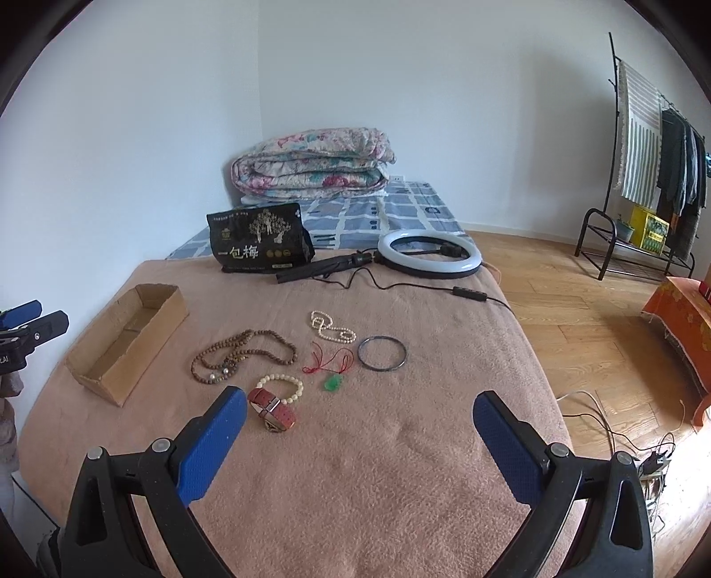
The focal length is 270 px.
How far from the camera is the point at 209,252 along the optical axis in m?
0.74

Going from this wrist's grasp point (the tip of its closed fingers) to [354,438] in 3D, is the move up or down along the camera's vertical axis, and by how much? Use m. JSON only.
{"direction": "down", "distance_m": 0.108}

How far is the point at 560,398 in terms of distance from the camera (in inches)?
24.52

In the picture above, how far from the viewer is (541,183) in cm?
137.6

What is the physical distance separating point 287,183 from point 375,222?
1.696 ft

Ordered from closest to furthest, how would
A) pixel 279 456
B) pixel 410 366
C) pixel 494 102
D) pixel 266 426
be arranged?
pixel 279 456
pixel 266 426
pixel 410 366
pixel 494 102

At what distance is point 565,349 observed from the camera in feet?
2.55

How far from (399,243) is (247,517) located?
0.66m

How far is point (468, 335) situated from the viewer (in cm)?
40.8

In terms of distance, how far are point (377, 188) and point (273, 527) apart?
122.2 centimetres

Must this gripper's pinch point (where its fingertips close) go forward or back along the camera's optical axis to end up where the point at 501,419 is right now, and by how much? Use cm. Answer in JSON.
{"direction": "back", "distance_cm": 4.5}

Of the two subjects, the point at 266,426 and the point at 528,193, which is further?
the point at 528,193

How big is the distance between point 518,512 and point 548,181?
1930 mm

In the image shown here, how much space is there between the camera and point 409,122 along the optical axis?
50.89 inches

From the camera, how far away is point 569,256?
55.10 inches

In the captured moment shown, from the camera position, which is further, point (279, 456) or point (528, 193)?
point (528, 193)

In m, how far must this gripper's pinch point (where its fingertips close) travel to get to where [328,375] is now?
0.24

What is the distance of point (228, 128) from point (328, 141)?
0.54 metres

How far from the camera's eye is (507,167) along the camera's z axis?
53.84 inches

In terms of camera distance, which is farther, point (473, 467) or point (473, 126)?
point (473, 126)

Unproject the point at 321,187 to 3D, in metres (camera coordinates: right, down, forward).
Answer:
(-0.162, -0.544, 1.141)

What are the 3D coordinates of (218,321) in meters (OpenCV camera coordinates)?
(-0.255, 0.024, 0.456)

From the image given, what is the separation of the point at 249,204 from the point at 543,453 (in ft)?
4.53

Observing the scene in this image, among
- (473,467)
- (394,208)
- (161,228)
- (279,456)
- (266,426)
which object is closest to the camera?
(473,467)

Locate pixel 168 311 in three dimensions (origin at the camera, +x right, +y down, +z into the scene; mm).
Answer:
(-343, 5, 411)

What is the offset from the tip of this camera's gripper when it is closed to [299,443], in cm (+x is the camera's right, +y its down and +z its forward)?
(-6.7, 11.6, 14.8)

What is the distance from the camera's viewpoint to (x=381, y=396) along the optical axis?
0.33 metres
